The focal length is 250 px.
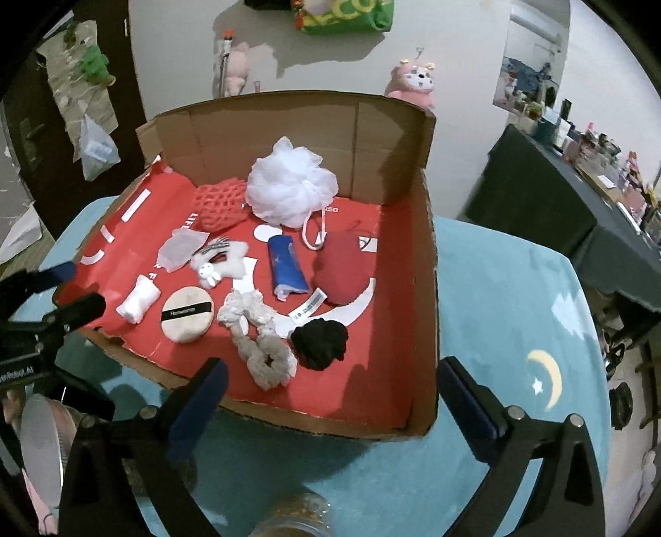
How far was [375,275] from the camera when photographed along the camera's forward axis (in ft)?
0.794

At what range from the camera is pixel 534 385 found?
17.3cm

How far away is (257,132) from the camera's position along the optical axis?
24.9 centimetres

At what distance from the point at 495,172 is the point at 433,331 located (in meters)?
1.084

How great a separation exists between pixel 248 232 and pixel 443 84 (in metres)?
0.977

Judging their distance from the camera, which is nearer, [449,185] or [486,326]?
[486,326]

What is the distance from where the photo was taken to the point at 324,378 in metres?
0.182

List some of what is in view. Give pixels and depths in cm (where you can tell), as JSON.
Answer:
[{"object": "white rolled cloth", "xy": [139, 305], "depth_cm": 19.5}, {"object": "white mesh pouf", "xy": [289, 188]}, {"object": "teal cloth", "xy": [508, 298], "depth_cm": 23.4}, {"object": "black scrunchie", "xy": [320, 339], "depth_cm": 16.6}, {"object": "red knit ball", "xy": [219, 205], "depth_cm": 23.6}, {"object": "blue roll", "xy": [287, 269], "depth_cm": 22.1}]

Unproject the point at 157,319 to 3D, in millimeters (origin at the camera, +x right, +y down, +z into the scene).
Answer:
(-167, 32, 201)

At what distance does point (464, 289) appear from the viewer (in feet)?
0.782

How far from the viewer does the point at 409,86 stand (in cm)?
66.1

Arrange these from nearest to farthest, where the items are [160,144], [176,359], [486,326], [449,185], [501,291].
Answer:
[176,359] → [486,326] → [501,291] → [160,144] → [449,185]

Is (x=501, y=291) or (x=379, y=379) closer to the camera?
(x=379, y=379)

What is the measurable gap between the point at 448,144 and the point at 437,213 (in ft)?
1.284

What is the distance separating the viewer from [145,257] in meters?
0.248

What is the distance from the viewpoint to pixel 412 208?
0.815ft

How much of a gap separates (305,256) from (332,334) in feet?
0.359

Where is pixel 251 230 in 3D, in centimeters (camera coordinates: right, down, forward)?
(-9.1, -6.4, 27.4)
